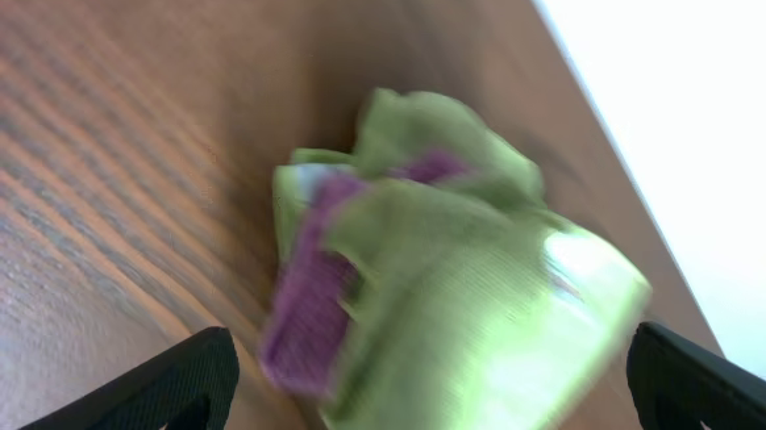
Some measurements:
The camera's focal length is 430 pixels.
the pink-purple cloth at (308, 322) left-right relation to gripper: Left.
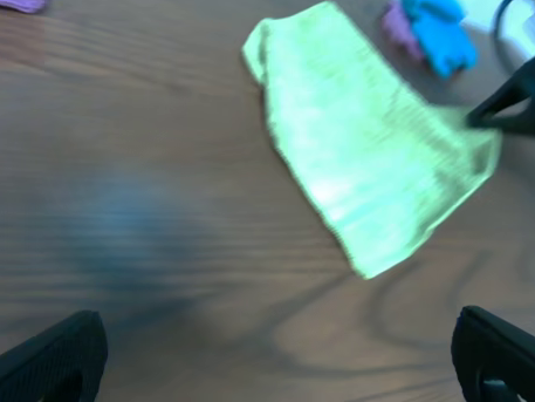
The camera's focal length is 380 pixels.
the green cloth at (388, 161) left-right relation to gripper: Right.
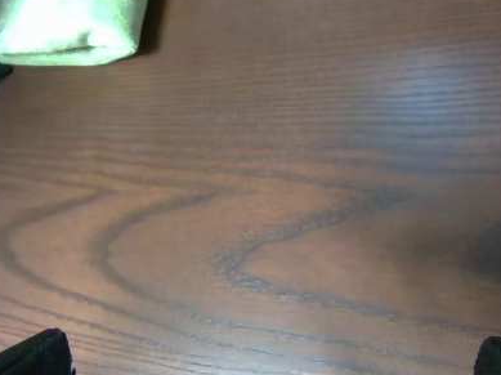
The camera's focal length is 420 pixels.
the cloth at (39, 23) left-right relation to gripper: Left.
